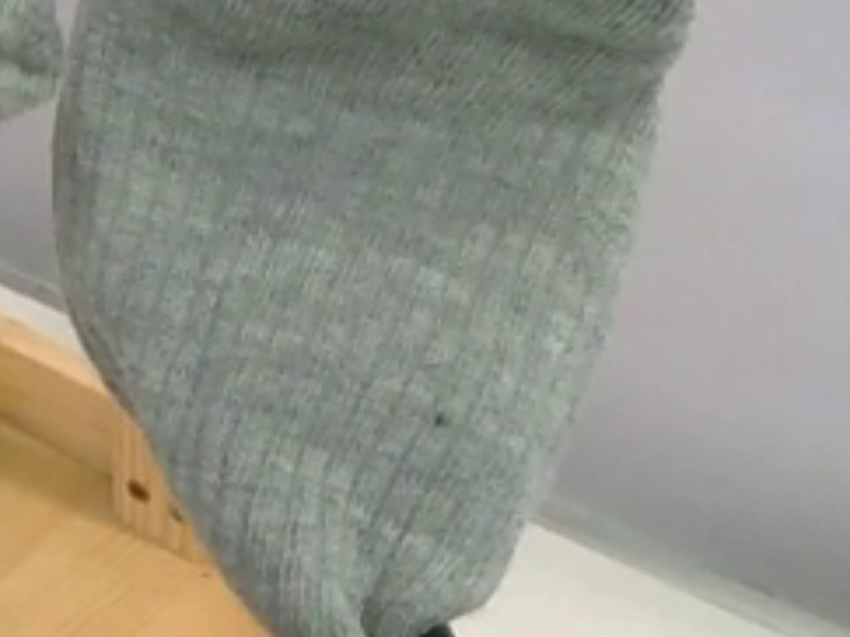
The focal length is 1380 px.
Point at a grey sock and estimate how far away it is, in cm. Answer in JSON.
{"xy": [386, 8], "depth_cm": 11.2}
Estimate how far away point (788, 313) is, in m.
0.563
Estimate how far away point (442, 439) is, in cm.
12.3
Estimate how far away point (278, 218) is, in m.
0.118
